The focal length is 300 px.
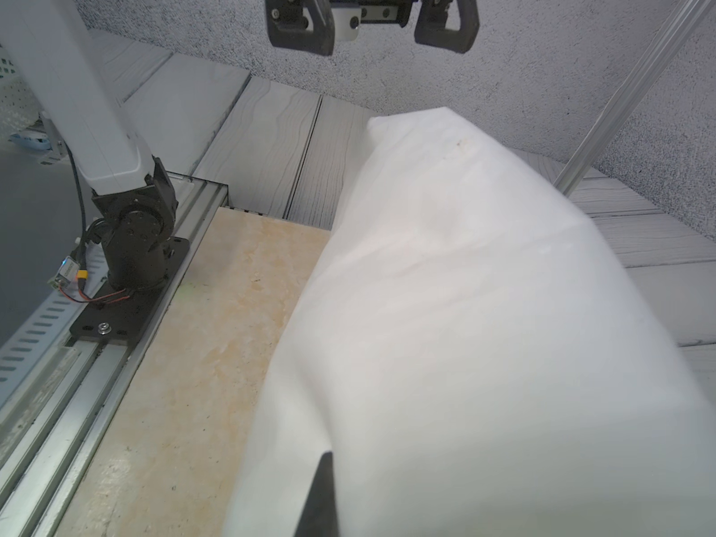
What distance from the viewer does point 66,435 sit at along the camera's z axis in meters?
0.26

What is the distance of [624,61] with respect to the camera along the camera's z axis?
59.9 centimetres

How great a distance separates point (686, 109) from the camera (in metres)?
0.55

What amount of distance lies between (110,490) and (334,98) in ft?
2.16

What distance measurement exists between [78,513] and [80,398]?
10.0 cm

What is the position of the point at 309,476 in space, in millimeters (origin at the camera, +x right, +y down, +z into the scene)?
(-14, 55, 82)

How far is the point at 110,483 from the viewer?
0.801ft

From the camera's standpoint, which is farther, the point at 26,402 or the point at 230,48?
the point at 230,48

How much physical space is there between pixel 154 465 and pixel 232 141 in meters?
0.52

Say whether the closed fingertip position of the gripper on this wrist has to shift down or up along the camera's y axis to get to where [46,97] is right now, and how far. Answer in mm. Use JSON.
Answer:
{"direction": "up", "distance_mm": 185}

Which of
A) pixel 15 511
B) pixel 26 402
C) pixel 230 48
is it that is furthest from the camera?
pixel 230 48

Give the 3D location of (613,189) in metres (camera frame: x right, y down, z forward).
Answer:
(0.549, -0.157, 0.683)

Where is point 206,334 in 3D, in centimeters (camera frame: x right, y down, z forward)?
(-19.6, 7.9, 37.4)

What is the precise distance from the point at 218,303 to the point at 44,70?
0.27 meters

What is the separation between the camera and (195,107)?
58.7cm

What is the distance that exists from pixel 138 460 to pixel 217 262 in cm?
27.0

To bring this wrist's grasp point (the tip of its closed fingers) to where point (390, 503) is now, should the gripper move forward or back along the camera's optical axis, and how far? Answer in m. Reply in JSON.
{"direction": "back", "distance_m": 0.034}

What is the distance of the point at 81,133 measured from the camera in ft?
0.86

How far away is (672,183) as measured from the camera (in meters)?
0.58

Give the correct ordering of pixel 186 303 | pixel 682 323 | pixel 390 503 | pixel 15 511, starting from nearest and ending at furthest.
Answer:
pixel 390 503
pixel 15 511
pixel 186 303
pixel 682 323

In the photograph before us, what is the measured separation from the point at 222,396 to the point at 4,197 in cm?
45.8

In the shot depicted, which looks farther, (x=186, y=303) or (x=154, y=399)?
(x=186, y=303)

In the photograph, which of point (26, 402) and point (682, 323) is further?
point (682, 323)

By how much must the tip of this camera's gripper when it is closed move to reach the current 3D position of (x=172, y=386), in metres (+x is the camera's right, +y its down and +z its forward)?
(-0.201, 0.066, 0.225)

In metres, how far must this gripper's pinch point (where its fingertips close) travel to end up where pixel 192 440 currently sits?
0.27

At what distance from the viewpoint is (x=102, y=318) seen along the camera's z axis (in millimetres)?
339

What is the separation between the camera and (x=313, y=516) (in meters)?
0.06
